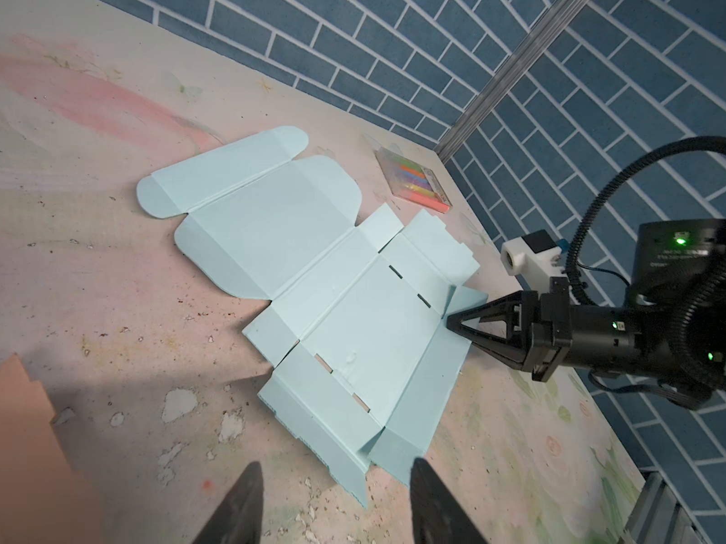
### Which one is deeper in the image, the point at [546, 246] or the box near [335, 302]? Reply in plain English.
The point at [546, 246] is the more distant one.

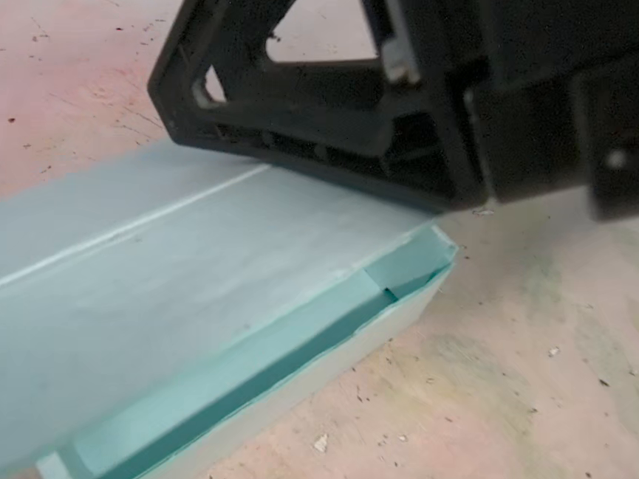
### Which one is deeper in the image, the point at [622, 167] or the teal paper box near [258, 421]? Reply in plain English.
The teal paper box near [258, 421] is the more distant one.

